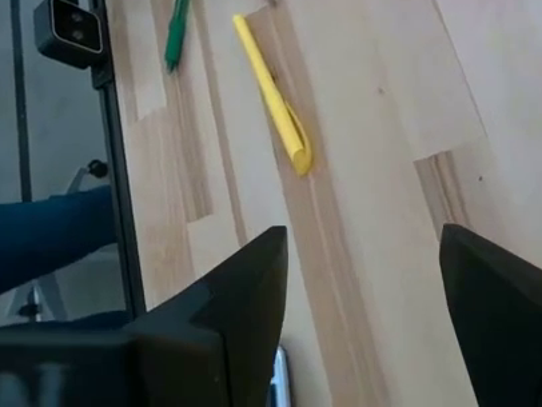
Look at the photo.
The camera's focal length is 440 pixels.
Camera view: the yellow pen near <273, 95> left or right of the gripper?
Left
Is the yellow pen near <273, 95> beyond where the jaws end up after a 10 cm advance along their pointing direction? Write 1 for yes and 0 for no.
1
